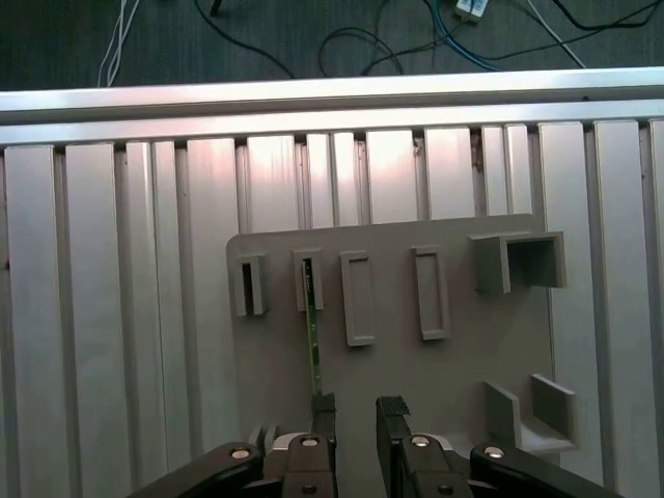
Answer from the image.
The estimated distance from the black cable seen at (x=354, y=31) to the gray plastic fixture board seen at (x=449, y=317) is 108.1 centimeters.
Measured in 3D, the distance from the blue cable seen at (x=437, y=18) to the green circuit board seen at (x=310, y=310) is 117.1 centimeters.
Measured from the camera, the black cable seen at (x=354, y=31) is 112.7 centimeters away.
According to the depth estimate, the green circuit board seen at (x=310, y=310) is 24.8 centimeters from the camera.
